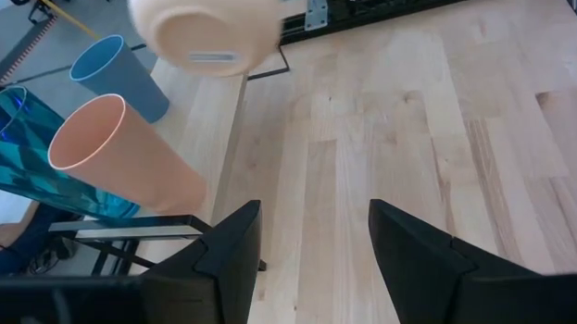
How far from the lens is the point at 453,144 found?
419mm

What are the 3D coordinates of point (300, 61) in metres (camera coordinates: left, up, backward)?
(-0.025, 0.213, -0.636)

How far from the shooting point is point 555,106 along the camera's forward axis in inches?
15.66

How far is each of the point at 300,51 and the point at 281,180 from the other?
31.8 centimetres

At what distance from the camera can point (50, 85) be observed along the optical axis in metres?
3.132

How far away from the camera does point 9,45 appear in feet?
10.942

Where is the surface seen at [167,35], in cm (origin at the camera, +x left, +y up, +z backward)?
(6.6, 6.9, -16.3)

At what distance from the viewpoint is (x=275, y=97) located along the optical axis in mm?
602

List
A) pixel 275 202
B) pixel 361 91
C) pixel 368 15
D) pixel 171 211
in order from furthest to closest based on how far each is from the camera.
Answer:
1. pixel 368 15
2. pixel 361 91
3. pixel 275 202
4. pixel 171 211

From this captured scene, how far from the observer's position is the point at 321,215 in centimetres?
43.3

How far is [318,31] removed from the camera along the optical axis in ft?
2.131

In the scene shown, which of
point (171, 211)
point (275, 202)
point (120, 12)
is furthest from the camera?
point (120, 12)

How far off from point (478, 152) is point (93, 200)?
48.2 cm

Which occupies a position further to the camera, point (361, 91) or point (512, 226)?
point (361, 91)

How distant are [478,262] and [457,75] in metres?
0.504

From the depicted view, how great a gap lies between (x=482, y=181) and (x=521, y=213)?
0.055 meters

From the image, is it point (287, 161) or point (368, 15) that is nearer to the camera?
point (287, 161)

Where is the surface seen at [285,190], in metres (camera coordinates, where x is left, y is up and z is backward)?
(0.005, -0.045, -0.477)

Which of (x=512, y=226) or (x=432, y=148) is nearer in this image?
(x=512, y=226)

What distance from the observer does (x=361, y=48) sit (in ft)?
1.938

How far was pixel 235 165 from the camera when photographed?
21.37 inches

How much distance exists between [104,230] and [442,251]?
388 millimetres

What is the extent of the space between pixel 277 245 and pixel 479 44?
0.465 metres
